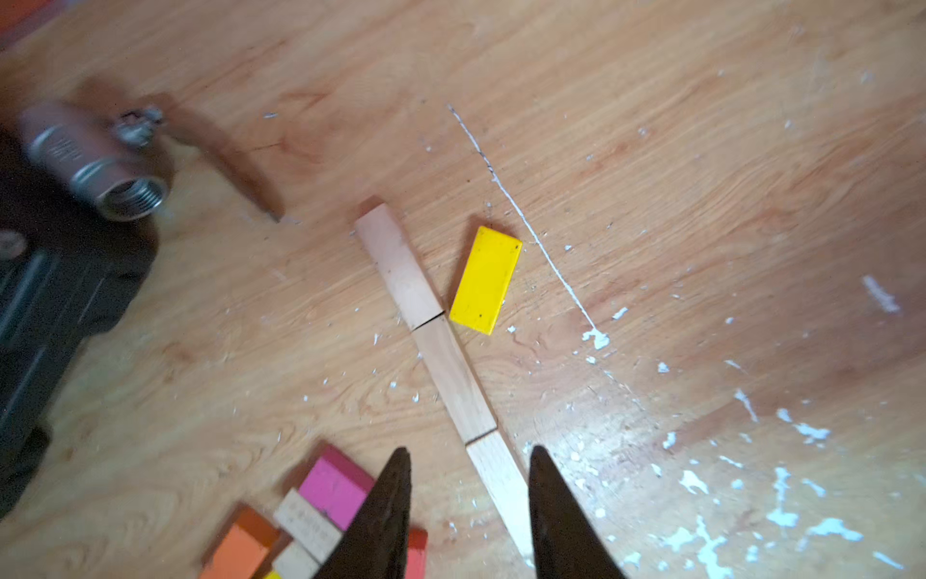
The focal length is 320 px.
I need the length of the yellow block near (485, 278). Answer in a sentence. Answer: Measured along its longest side, the yellow block near (485, 278) is about 0.059 metres.
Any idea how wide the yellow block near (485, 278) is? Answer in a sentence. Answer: To fit around the yellow block near (485, 278), the fingers should spread 0.029 metres.
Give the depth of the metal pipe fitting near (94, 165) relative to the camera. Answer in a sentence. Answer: The camera sees the metal pipe fitting near (94, 165) at a depth of 0.186 metres.
